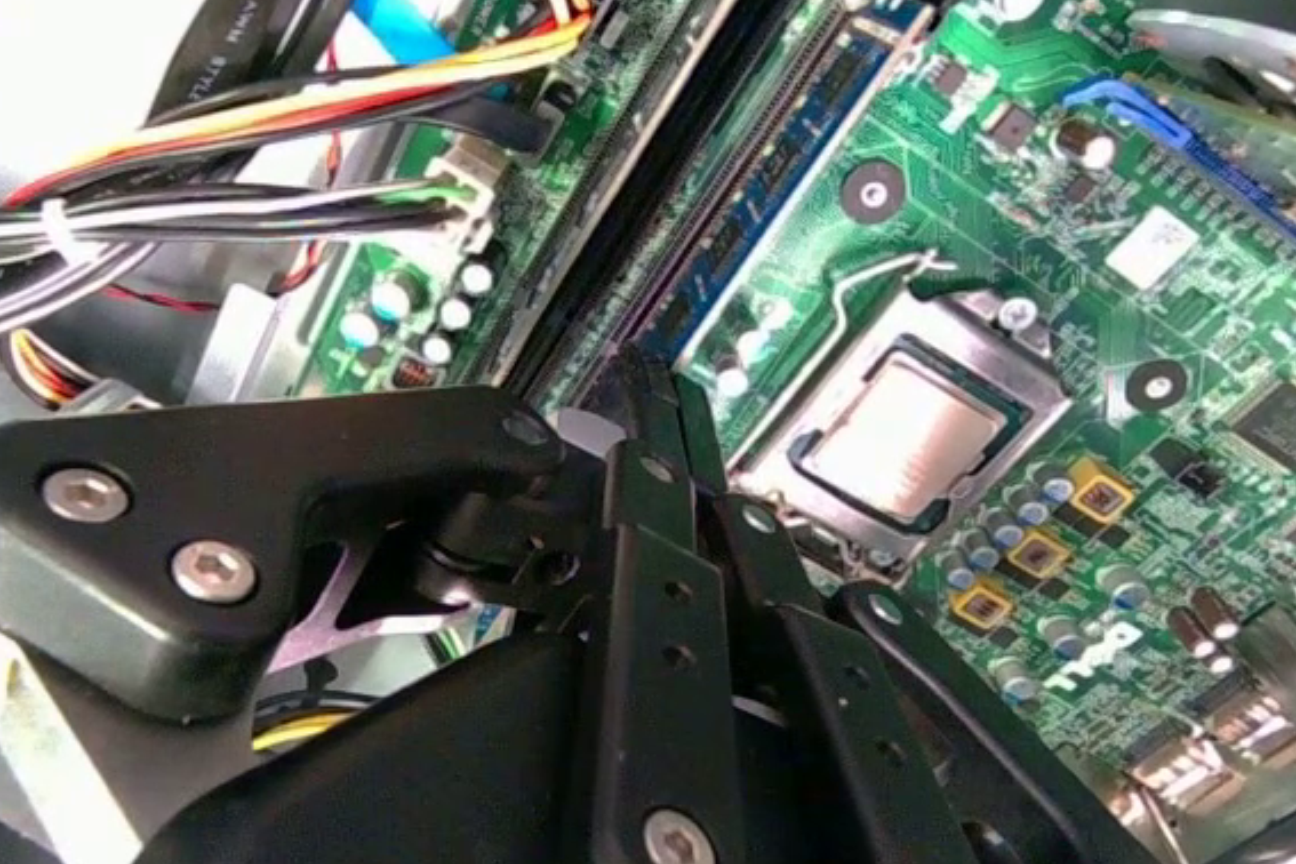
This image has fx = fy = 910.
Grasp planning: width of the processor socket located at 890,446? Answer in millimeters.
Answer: approx. 56 millimeters
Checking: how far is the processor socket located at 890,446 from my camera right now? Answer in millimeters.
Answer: approx. 194 millimeters
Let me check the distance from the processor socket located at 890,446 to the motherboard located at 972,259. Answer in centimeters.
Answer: approx. 4.2 centimeters
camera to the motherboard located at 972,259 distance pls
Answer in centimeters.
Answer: approx. 17.7 centimeters
